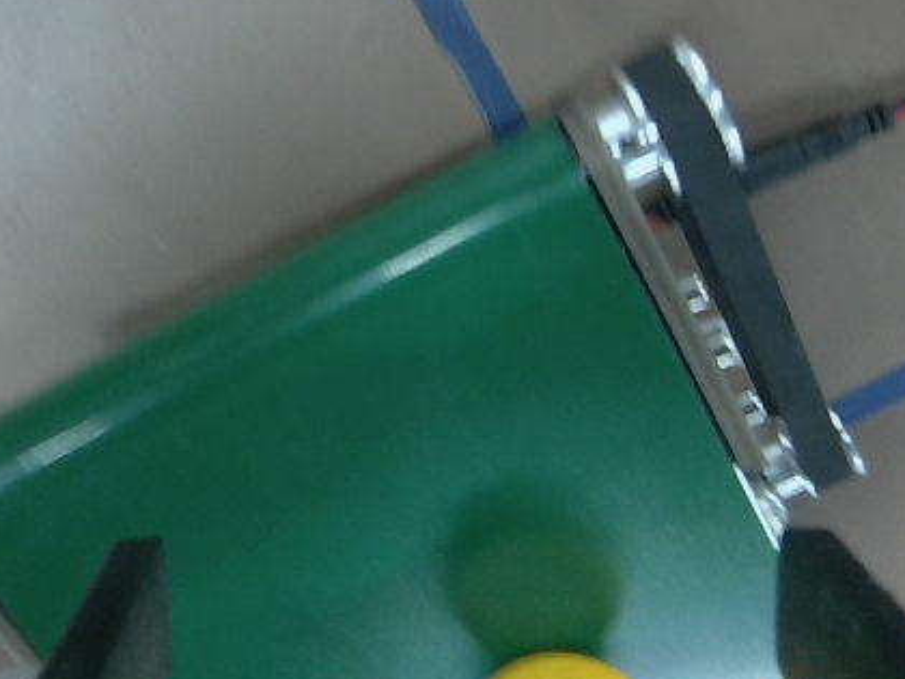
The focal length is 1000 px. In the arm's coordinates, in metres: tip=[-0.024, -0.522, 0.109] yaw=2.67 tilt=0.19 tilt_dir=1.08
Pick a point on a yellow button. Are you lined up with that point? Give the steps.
Yellow button: pixel (554, 673)
Where the gripper would land: (446, 417)
Gap right in the picture ≈ 0.025 m
Gap up in the picture ≈ -0.064 m
Picture right, in the arm's axes = (cos(yaw), sin(yaw)) = (cos(2.67), sin(2.67)) = (-0.891, 0.454)
Picture up, in the arm's axes = (-sin(yaw), cos(yaw)) = (-0.454, -0.891)
Move = gap right * picture right + gap up * picture up = 0.025 * (-0.891, 0.454) + (-0.064) * (-0.454, -0.891) = (0.007, 0.068) m
Target = tip + move = (-0.024, -0.522) + (0.007, 0.068) = (-0.017, -0.454) m
Distance to move = sqrt(0.007^2 + 0.068^2) = 0.068 m
Lined up (within 0.02 m)? 0.068 >= 0.02, so no
